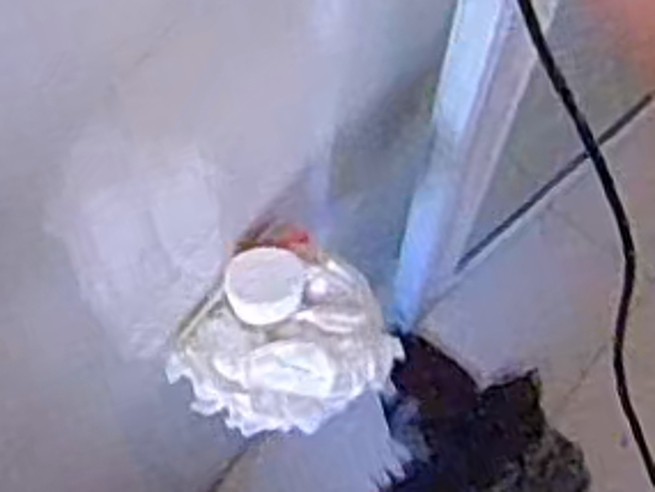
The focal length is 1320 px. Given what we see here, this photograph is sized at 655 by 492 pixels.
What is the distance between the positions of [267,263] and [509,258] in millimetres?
780

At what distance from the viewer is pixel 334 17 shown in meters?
1.23

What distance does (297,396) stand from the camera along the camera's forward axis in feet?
3.25

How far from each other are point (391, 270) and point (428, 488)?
11.79 inches

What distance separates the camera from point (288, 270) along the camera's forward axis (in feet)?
3.29

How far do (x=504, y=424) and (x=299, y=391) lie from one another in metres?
0.81

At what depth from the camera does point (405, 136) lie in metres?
1.40

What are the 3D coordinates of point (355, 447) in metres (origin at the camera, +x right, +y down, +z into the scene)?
(0.037, 0.269, 1.755)

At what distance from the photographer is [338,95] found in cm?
127.5

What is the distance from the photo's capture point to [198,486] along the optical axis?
171.6cm

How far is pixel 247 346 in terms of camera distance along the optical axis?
100.4cm

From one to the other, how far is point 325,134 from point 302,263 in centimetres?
30.9

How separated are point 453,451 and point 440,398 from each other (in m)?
0.07

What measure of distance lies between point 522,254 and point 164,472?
0.55 m

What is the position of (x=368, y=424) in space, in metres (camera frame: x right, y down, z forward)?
(0.055, 0.238, 1.756)

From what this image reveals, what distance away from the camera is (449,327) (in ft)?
5.73

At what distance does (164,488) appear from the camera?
1699 mm

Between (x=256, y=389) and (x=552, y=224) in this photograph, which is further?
(x=552, y=224)

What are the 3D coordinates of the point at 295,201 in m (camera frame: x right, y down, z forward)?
(-0.037, -0.051, 1.503)
